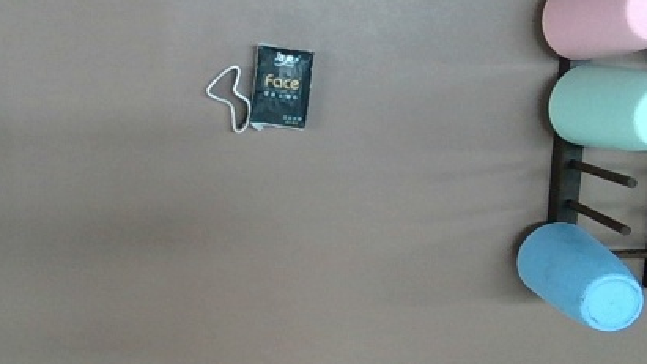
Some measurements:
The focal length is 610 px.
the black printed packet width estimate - 5.3 centimetres
